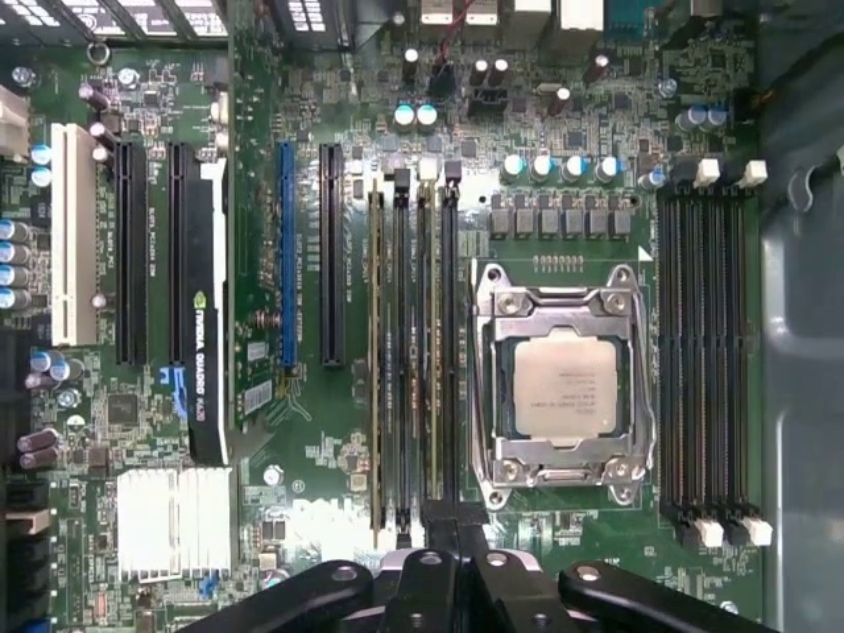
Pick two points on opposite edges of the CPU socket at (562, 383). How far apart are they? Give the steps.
Real size ≈ 8.3 cm
Edges: (562, 288), (562, 485)
Size in the image = 485 - 288 = 197 px
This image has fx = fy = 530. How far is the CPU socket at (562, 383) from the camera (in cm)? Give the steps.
Depth = focal length * real size / size in the image = 530 * 8.3 / 197 = 22.3 cm
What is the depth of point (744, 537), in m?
0.208
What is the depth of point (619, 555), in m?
0.224
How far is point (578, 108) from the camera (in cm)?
22.5
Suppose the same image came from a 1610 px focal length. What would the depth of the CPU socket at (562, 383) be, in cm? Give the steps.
Depth = focal length * real size / size in the image = 1610 * 8.3 / 197 = 67.8 cm
